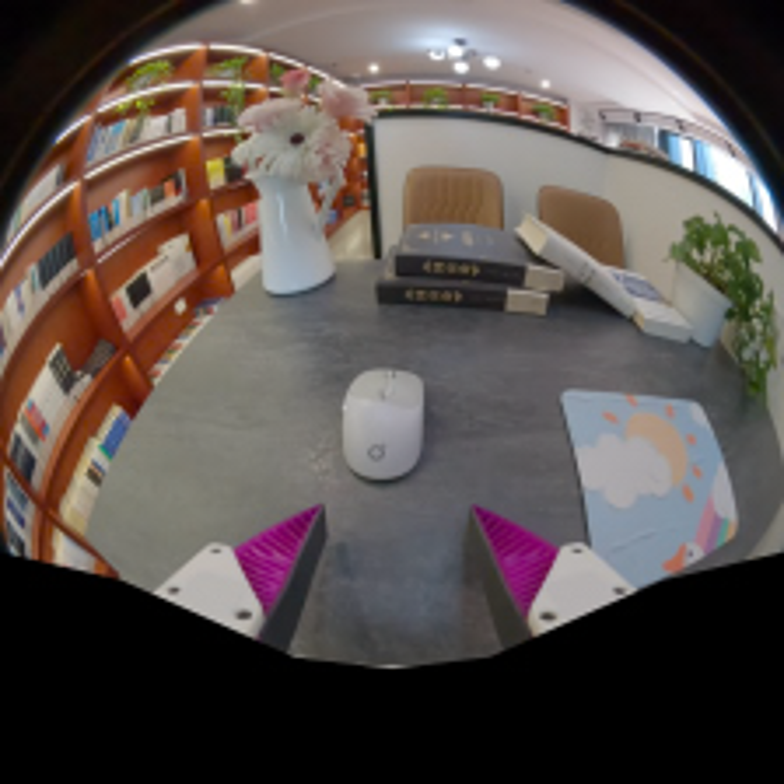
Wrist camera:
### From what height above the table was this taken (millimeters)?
The lens's height over the table is 205 mm.

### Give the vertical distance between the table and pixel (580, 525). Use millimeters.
Pixel (580, 525) is 0 mm above the table.

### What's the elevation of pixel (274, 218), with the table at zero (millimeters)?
Measured up from the table, pixel (274, 218) is at 125 mm.

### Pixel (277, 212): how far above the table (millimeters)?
Relative to the table, the height of pixel (277, 212) is 133 mm.

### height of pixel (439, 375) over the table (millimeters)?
Relative to the table, the height of pixel (439, 375) is 0 mm.

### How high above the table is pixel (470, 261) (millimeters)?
Measured up from the table, pixel (470, 261) is at 59 mm.

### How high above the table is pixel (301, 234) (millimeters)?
Measured up from the table, pixel (301, 234) is at 90 mm.

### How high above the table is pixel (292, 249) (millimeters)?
Measured up from the table, pixel (292, 249) is at 70 mm.

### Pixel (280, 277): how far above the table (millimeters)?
Measured up from the table, pixel (280, 277) is at 31 mm.

